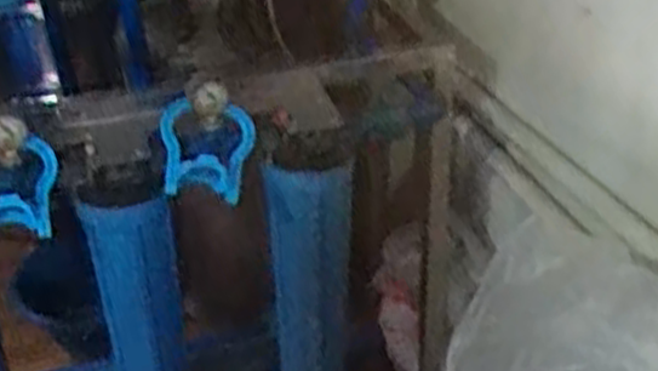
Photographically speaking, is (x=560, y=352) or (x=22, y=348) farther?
(x=22, y=348)

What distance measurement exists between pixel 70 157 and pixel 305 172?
324mm

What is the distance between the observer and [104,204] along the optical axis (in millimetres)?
1210

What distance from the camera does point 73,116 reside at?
122.8 centimetres

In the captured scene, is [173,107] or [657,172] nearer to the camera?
[657,172]

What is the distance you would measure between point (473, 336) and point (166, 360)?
2.562 feet

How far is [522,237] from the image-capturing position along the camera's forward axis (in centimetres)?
105.0

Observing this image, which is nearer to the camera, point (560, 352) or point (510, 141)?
point (560, 352)

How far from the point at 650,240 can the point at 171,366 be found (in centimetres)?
92.2

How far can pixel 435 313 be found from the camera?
1.726 metres

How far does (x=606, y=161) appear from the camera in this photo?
1.195 metres

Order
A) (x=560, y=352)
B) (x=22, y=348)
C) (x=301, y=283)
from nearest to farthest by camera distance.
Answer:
(x=560, y=352) → (x=301, y=283) → (x=22, y=348)

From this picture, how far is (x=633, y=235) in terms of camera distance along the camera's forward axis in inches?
44.28

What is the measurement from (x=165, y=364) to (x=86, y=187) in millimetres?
582

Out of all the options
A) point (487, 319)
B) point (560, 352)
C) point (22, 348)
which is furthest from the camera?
point (22, 348)

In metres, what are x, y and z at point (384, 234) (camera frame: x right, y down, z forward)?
(0.113, 0.099, 1.908)

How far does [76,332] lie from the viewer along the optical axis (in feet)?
7.795

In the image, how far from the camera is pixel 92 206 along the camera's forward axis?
4.015 ft

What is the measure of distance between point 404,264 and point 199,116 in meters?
0.673

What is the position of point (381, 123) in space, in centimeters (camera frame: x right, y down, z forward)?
(7.7, -9.2, 139.1)

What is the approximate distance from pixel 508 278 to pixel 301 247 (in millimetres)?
482

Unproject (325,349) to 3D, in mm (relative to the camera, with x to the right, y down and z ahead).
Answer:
(-7, 300, 1721)

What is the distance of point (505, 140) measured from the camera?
1.537 m
